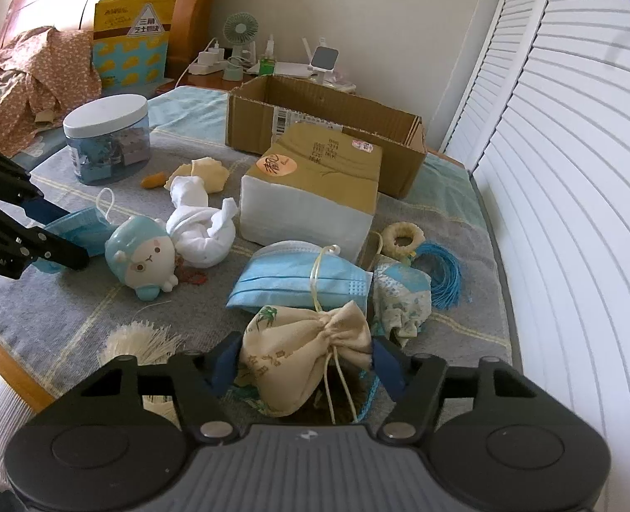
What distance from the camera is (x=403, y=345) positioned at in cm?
19.4

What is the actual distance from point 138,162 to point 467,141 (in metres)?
0.73

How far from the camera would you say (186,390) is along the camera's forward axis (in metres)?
0.07

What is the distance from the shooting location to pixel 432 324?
220mm

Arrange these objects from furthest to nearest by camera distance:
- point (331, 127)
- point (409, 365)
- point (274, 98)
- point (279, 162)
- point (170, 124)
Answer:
point (274, 98)
point (170, 124)
point (331, 127)
point (279, 162)
point (409, 365)

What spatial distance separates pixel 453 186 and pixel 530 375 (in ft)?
0.93

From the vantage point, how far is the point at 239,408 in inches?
5.72

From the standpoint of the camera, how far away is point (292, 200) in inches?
8.29

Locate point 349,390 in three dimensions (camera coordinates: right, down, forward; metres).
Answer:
(0.019, 0.073, 0.158)

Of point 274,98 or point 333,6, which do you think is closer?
point 274,98

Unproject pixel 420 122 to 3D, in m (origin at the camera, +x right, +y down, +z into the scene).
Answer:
(0.144, -0.183, 0.378)

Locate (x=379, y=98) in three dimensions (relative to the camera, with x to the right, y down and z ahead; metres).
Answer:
(0.218, -0.532, 0.933)

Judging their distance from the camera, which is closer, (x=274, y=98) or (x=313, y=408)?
(x=313, y=408)

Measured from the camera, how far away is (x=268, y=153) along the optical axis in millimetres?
237

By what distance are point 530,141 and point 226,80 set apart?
77.8 cm

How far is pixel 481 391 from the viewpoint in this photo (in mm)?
66

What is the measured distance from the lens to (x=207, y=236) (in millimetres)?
202

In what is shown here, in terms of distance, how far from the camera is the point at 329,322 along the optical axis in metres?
0.14

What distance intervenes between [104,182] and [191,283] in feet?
0.59

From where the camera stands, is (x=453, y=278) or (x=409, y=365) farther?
(x=453, y=278)

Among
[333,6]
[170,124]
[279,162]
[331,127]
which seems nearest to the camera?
[279,162]

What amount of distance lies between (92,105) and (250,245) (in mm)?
257

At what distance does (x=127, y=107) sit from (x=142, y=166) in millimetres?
72
